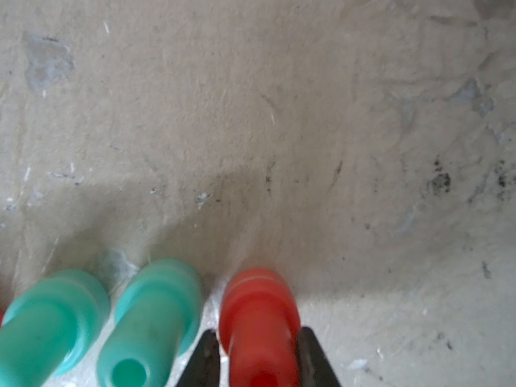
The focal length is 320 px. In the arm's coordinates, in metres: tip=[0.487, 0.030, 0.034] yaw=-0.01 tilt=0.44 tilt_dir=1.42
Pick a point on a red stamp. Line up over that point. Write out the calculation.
Red stamp: at (260, 339)
Spot straight below the gripper: (257, 347)
Error right in the image ~ 0.000 m
Error up in the image ~ 0.008 m
Image right, in the arm's axes = (cos(yaw), sin(yaw)) = (cos(-0.01), sin(-0.01)) = (1.000, -0.010)
Image up, in the arm's axes = (-sin(yaw), cos(yaw)) = (0.010, 1.000)
Move = error right * image right + error up * image up = 0.000 * (1.000, -0.010) + 0.008 * (0.010, 1.000) = (0.000, 0.008) m
Goal = tip + move = (0.487, 0.030) + (0.000, 0.008) = (0.487, 0.038) m
Distance to move = sqrt(0.000**2 + 0.008**2) = 0.008 m
Lined up before the move (within 0.02 m)? 0.008 < 0.02, so yes
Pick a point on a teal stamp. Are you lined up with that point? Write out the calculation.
Teal stamp: at (147, 335)
Spot straight below the gripper: (257, 347)
Error right in the image ~ -0.028 m
Error up in the image ~ 0.012 m
Image right, in the arm's axes = (cos(yaw), sin(yaw)) = (cos(-0.01), sin(-0.01)) = (1.000, -0.010)
Image up, in the arm's axes = (-sin(yaw), cos(yaw)) = (0.010, 1.000)
Move = error right * image right + error up * image up = -0.028 * (1.000, -0.010) + 0.012 * (0.010, 1.000) = (-0.028, 0.012) m
Goal = tip + move = (0.487, 0.030) + (-0.028, 0.012) = (0.459, 0.042) m
Distance to move = sqrt((-0.028)**2 + 0.012**2) = 0.030 m
Lined up (within 0.02 m)? 0.030 >= 0.02, so no
